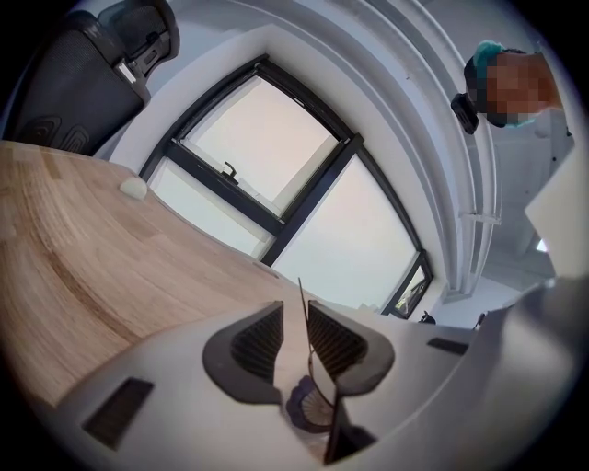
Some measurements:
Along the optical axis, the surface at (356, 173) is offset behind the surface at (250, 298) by 69 cm.
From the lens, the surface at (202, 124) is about 59 cm away.
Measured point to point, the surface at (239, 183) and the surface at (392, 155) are 103 cm apart.
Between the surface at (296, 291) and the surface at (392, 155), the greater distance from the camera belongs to the surface at (392, 155).
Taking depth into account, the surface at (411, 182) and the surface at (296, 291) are 112 cm apart.
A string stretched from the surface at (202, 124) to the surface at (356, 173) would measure 109 cm.
